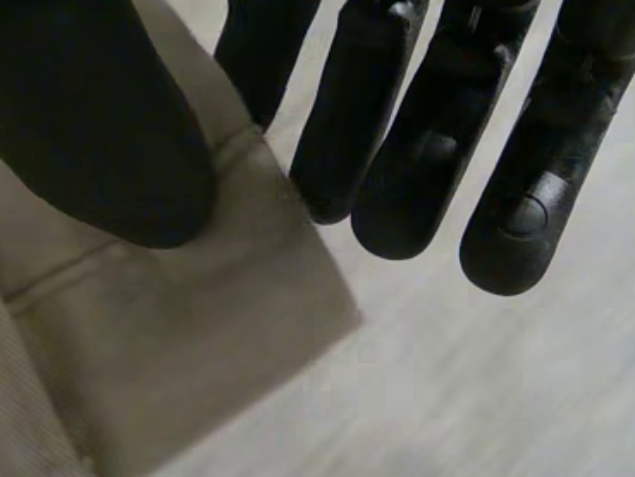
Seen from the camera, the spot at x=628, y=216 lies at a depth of 65.6 cm.
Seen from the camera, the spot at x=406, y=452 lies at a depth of 53.5 cm.
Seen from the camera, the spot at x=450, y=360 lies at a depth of 57.4 cm.
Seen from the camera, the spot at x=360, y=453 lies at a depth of 53.0 cm.
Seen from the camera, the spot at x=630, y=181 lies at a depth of 67.2 cm.
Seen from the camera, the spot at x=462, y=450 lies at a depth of 54.3 cm.
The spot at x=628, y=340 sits 60.4 cm from the camera.
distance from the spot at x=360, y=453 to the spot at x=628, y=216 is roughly 34.9 cm
